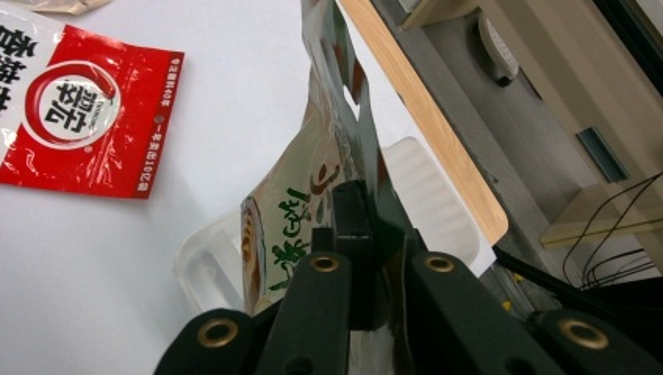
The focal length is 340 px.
Is the surface at [186, 267] farther from the camera than the surface at [241, 19], or is it the other way around?
The surface at [241, 19].

Camera-to-surface at [526, 297] range?
Around 132.6 centimetres.

Is it the surface at [435, 53] or the surface at [293, 58] that's closer to the camera?
The surface at [293, 58].

For this image, determine the depth of the surface at [585, 189].
Around 172.7 centimetres.

I'd like the distance from the camera to the surface at [623, 72].
Around 107.4 centimetres.

What distance separates the surface at [186, 267] from the surface at [623, 72]?
Around 138.5 centimetres.

